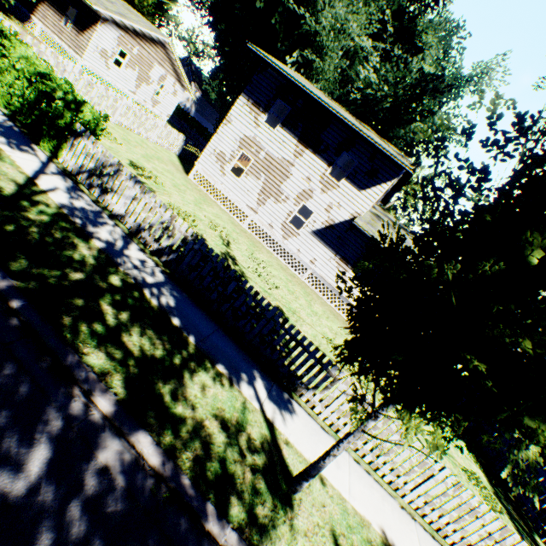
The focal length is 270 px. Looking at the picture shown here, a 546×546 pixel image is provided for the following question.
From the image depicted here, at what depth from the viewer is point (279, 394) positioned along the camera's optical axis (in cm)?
604

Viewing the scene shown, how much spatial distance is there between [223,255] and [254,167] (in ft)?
26.7

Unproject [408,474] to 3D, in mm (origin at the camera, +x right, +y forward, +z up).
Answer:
(2991, 6039, -4463)

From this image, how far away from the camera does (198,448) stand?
12.5 feet

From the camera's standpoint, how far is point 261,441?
466 centimetres

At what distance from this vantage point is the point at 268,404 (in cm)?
553

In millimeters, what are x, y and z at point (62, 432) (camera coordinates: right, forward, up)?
(-2344, 3043, -1773)

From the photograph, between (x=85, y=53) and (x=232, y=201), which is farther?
(x=85, y=53)

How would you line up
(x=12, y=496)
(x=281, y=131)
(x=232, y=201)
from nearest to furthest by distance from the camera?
(x=12, y=496), (x=281, y=131), (x=232, y=201)

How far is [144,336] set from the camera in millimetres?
4750

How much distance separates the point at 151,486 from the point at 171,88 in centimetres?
3366

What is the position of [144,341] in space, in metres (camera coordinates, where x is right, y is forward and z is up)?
(-2.19, 4.66, -1.17)

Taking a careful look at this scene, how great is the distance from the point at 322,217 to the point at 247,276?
719 centimetres

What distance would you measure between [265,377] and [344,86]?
110 feet

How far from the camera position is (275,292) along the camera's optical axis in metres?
11.7

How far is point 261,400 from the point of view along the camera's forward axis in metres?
5.49

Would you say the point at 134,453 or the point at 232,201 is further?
the point at 232,201

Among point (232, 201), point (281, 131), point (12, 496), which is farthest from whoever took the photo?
point (232, 201)

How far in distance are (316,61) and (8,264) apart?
29250mm

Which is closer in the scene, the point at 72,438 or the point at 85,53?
the point at 72,438

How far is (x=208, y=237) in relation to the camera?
37.4ft

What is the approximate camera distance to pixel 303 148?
1577 centimetres

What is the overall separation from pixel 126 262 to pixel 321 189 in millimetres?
12262
